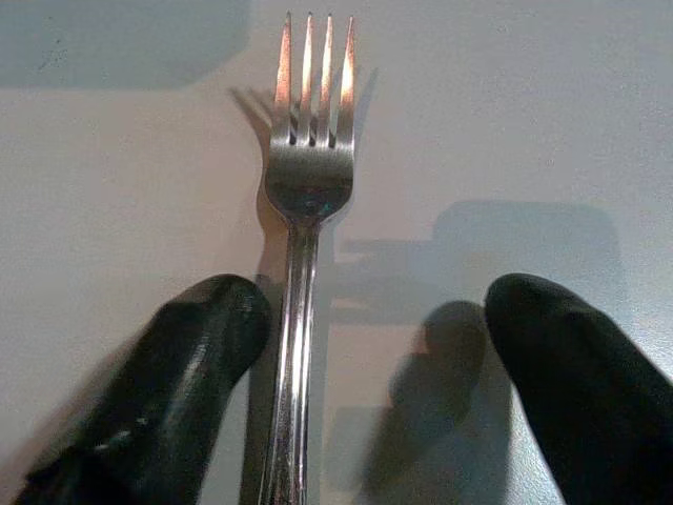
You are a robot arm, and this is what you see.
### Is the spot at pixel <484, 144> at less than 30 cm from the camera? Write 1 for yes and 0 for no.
1

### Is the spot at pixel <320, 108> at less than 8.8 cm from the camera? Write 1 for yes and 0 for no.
0

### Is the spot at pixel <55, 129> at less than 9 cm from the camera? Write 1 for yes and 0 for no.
0

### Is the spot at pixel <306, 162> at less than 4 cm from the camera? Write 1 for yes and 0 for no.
0

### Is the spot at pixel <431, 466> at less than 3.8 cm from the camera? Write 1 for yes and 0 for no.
0

